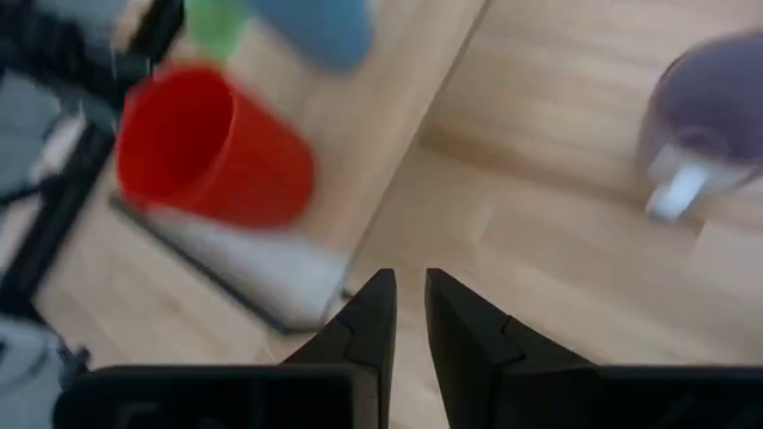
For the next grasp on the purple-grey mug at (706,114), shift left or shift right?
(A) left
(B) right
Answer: B
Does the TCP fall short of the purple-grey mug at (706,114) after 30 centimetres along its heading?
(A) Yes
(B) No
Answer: B
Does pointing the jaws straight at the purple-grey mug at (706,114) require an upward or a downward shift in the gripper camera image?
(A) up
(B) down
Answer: A
